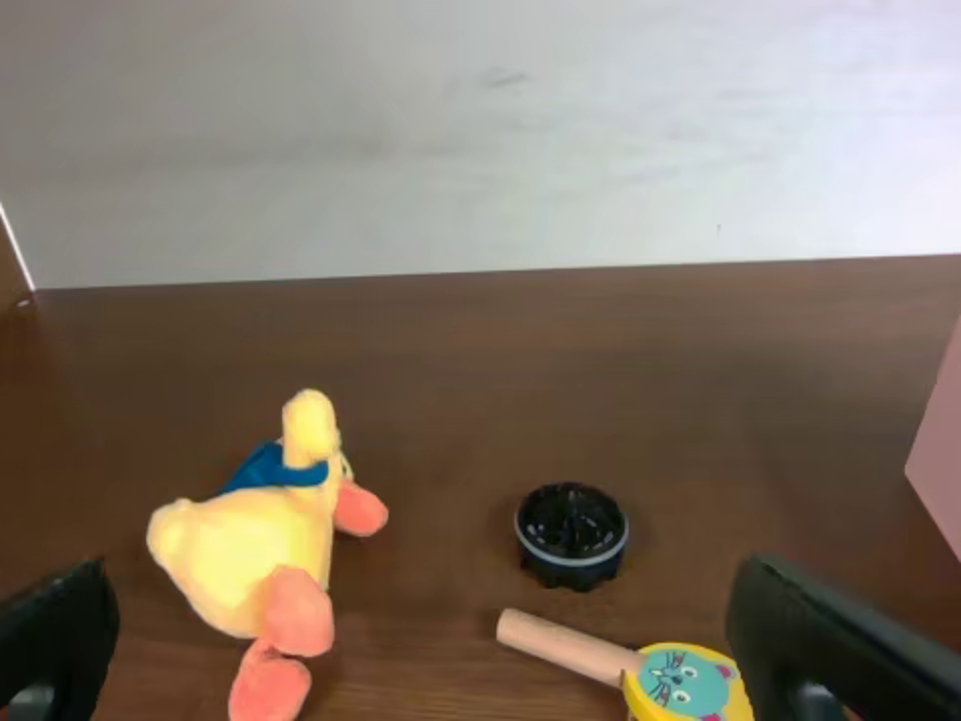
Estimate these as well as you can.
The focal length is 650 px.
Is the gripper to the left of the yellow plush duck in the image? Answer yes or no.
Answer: No
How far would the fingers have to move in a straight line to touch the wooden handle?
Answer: 19.1 centimeters
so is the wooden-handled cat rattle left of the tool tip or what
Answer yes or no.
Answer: No
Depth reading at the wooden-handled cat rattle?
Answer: 23.8 centimeters
